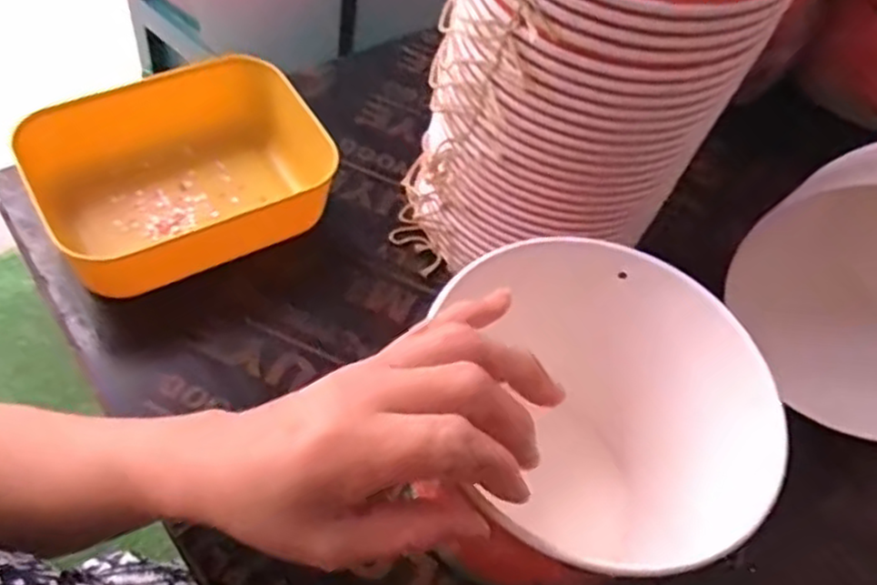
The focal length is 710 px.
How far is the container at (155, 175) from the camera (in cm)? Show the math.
Edge pixels: (40, 221), (317, 117)
Real span ≈ 20.6 cm
Span in pixels = √((317 − 40)² + (221 − 117)²) = 296 px
Depth = focal length × real span / span in pixels = 710 × 20.6 / 296 = 49.4 cm
